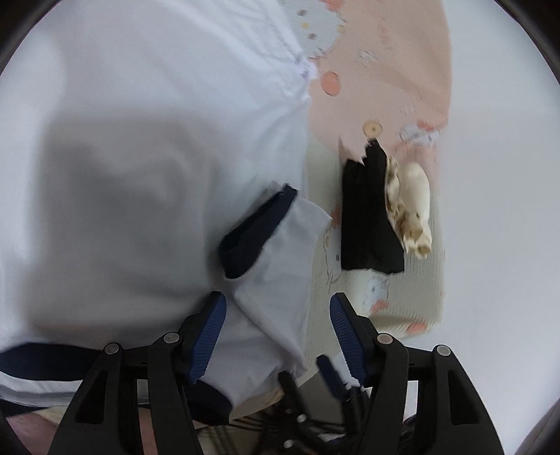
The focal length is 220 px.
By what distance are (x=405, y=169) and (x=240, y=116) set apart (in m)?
0.324

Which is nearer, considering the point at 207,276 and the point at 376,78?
the point at 207,276

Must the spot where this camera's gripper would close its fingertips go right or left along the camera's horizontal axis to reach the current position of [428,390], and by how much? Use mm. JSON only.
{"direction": "right", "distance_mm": 58}

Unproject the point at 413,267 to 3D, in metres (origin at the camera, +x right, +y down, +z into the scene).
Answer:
(0.372, 0.086, 0.498)

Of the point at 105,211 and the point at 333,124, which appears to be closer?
the point at 105,211

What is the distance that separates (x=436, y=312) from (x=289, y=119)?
58.8 cm

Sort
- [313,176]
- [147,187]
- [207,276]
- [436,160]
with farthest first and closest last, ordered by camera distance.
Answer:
[436,160], [313,176], [207,276], [147,187]

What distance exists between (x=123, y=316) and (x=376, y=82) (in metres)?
0.635

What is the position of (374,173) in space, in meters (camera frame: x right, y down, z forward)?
(0.165, -0.107, 0.327)

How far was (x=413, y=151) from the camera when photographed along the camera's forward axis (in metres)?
0.541

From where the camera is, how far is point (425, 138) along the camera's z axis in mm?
537

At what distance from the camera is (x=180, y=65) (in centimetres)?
10.2

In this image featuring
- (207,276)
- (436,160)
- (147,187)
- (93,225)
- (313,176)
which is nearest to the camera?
(93,225)

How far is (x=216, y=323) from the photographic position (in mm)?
98

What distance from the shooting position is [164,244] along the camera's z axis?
0.321 feet

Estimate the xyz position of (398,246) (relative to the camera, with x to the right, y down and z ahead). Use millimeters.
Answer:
(237, 20, 371)

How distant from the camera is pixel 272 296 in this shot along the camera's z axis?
145mm

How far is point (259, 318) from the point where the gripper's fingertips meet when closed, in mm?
22

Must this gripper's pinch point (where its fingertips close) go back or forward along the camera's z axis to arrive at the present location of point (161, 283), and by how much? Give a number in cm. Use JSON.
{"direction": "back", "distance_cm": 3.6}

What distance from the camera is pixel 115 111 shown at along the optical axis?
0.071 meters

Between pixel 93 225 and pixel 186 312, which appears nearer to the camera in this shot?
pixel 93 225

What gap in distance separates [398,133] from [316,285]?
1.949 feet

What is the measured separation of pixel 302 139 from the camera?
0.779ft

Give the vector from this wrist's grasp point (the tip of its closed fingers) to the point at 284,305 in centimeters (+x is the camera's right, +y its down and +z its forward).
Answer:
(0.6, 1.6, 2.2)

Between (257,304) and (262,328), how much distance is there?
19 mm

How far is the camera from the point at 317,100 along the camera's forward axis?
0.334m

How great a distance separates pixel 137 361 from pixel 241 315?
7.6 cm
